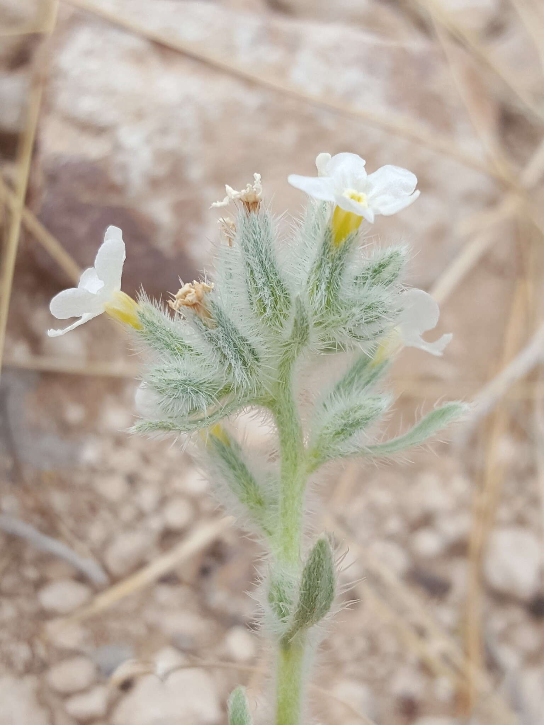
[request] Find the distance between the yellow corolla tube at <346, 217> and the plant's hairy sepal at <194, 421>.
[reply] 16mm
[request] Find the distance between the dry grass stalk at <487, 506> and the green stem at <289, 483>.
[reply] 47mm
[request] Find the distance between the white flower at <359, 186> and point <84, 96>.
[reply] 60mm
